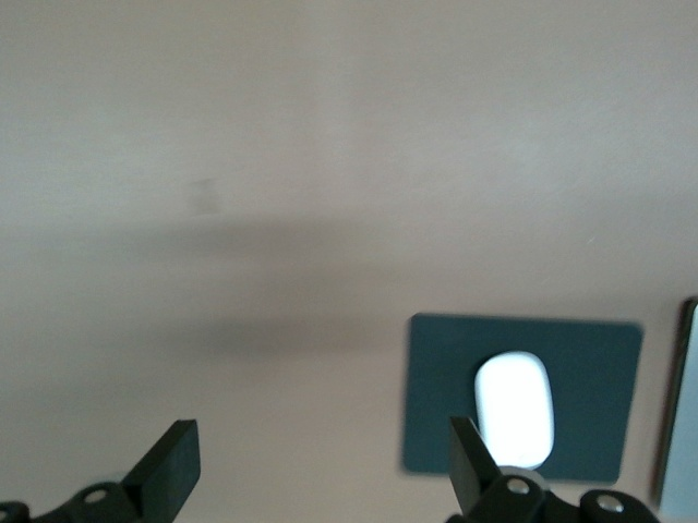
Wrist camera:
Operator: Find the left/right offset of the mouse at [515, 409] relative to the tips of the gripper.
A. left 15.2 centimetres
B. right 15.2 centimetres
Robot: B.
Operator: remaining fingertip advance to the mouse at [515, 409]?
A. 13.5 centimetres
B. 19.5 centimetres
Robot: B.
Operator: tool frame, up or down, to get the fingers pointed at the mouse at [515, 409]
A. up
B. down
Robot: B.
